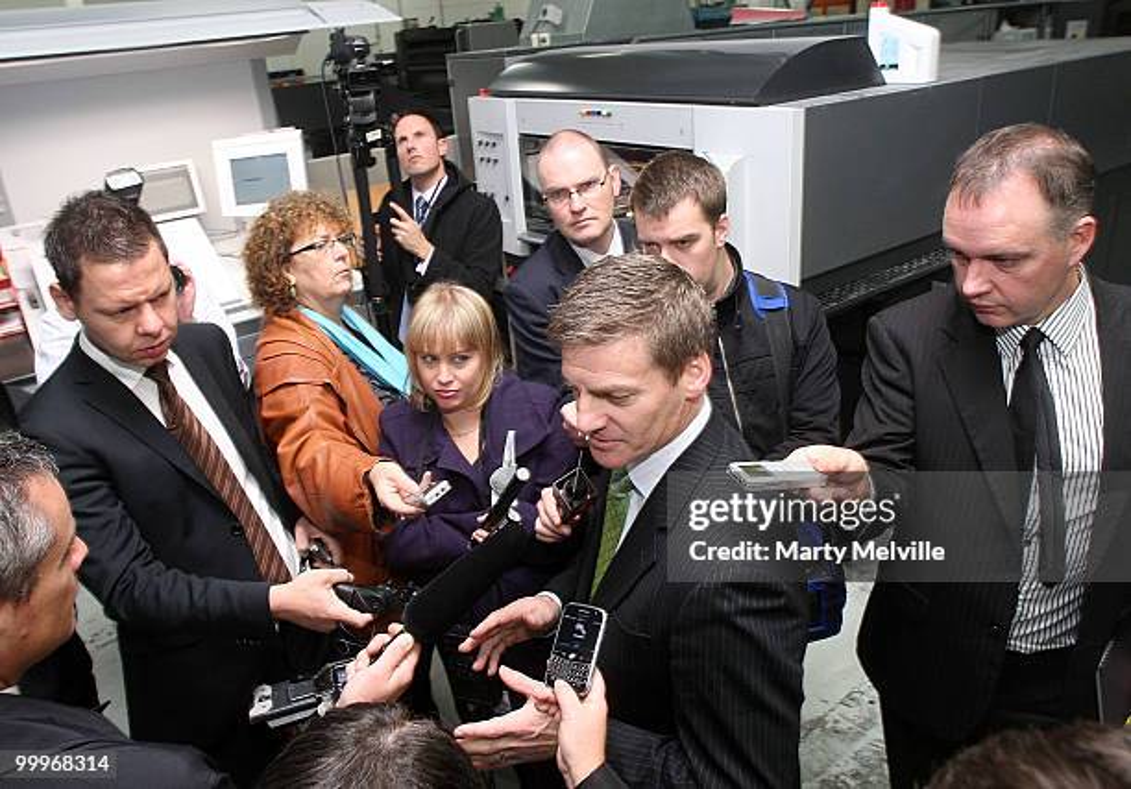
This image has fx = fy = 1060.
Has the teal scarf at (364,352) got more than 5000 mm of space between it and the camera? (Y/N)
N
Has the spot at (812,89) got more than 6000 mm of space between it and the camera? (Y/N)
N
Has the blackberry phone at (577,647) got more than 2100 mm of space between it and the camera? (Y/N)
N
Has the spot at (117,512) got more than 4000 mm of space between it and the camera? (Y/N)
N
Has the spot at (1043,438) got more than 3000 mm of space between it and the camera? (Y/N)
N
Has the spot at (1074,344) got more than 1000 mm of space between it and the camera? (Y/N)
Y
